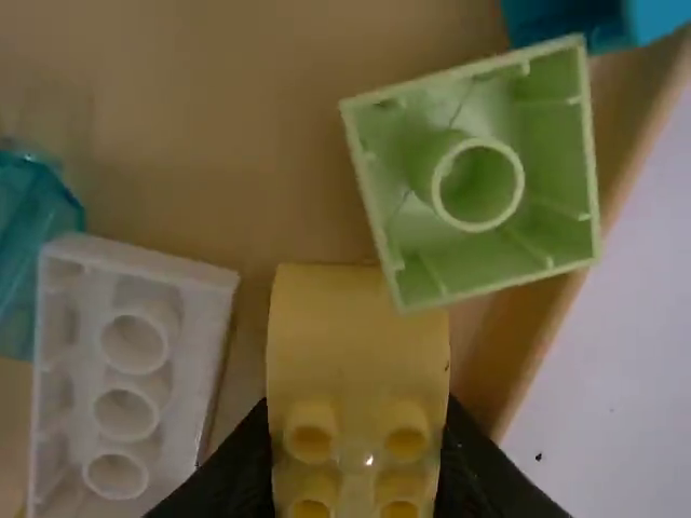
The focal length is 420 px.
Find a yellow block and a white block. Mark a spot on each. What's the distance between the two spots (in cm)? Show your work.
Yellow block: at (358, 336), depth ~ 7.1 cm
White block: at (129, 372), depth ~ 8.0 cm
Offset across the image ~ 4.4 cm
Depth offset = 8.0 - 7.1 = 0.9 cm
Straight-line distance = sqrt(offset across the image**2 + depth offset**2) = sqrt(4.4**2 + 0.9**2) = 4.5 cm
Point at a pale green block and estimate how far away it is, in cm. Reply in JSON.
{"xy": [475, 173], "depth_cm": 6.4}
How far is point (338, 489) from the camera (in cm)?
7.4
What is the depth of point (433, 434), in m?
0.073
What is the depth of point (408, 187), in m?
0.063
